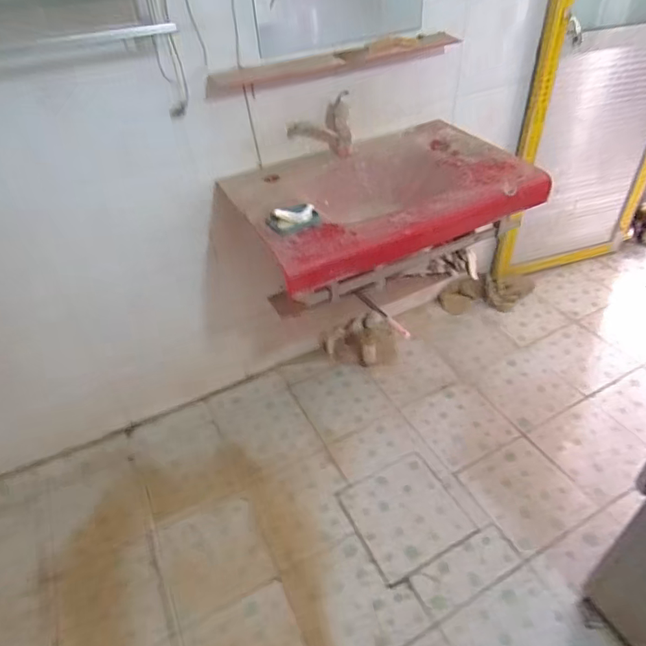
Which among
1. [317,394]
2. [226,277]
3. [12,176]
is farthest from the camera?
[317,394]

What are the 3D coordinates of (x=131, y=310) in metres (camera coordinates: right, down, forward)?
(-0.596, -0.039, 1.438)

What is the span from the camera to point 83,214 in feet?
4.130

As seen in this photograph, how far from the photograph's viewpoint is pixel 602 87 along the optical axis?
1728 millimetres

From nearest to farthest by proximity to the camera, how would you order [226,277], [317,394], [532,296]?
1. [226,277]
2. [317,394]
3. [532,296]

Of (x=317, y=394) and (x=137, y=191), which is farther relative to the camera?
(x=317, y=394)

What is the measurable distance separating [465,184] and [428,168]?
0.130m

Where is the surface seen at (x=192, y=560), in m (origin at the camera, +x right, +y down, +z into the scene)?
(-0.365, 0.666, 1.306)

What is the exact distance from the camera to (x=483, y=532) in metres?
1.304

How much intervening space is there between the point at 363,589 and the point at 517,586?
39.8 centimetres

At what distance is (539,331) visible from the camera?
1.947 metres

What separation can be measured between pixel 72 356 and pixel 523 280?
71.85 inches

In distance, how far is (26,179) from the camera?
45.14 inches

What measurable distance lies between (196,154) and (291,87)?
316 mm

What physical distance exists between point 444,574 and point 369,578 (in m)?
0.198

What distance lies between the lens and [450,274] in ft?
4.947

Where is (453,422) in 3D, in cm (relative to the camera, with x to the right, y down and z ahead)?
(45.5, 34.4, 160.7)

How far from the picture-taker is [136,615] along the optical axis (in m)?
1.207

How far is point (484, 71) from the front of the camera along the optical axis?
63.97 inches

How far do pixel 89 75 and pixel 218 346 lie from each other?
88.4cm

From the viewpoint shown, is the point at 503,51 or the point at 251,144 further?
the point at 503,51

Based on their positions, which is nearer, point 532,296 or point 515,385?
point 515,385

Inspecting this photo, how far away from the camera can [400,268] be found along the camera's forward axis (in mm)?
1483
